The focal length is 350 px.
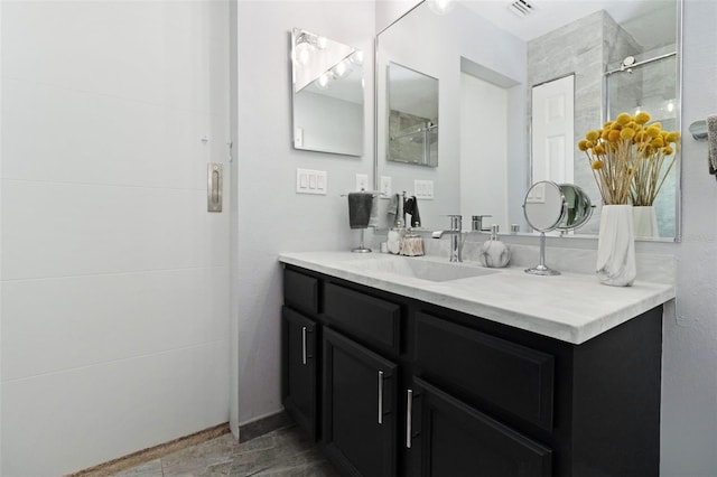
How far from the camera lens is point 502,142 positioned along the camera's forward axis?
1.40 metres

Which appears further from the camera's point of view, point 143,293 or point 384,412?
point 143,293

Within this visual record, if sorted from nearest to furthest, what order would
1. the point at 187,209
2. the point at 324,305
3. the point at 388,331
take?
the point at 388,331 → the point at 324,305 → the point at 187,209

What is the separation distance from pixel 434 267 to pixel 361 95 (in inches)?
42.3

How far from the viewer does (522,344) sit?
2.31 ft

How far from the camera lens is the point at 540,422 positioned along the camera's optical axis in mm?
656

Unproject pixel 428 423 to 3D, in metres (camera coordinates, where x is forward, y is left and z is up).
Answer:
(0.90, -0.18, -0.47)

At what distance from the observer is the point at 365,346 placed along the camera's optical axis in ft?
3.75

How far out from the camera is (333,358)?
4.24ft

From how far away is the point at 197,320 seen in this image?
1.64 m

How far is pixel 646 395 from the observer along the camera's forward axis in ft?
2.94

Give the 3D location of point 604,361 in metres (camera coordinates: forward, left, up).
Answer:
(0.72, -0.50, -0.25)

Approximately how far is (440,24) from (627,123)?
3.43 feet

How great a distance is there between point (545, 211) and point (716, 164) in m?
0.42

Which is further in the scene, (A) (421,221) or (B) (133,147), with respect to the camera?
(A) (421,221)

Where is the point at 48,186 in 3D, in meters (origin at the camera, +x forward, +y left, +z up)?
(1.30, 1.14, 0.19)

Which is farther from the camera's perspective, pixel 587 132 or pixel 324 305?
pixel 324 305

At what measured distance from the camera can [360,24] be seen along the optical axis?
196 centimetres

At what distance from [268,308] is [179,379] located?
0.50m

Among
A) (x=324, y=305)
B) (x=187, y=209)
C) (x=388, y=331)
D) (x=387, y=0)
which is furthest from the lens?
(x=387, y=0)

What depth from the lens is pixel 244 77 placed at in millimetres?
1599

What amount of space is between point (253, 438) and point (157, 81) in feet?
5.43

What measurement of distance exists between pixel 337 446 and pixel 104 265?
1150 millimetres
